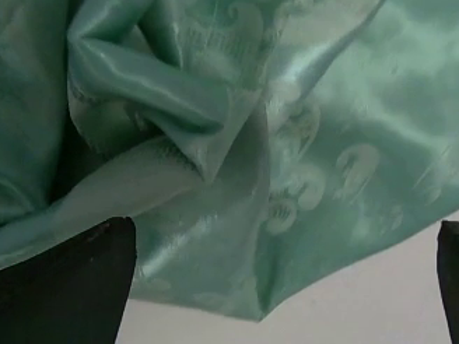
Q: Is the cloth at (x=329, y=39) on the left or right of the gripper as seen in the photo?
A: Right.
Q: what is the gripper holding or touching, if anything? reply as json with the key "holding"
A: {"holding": null}
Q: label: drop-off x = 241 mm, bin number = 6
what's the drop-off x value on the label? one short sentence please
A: the drop-off x value is 241 mm.
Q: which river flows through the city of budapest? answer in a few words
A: the danube river
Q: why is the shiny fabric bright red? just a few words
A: it's not red, it's green
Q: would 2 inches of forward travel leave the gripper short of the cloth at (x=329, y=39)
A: Yes.
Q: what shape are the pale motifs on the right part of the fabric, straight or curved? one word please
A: curved
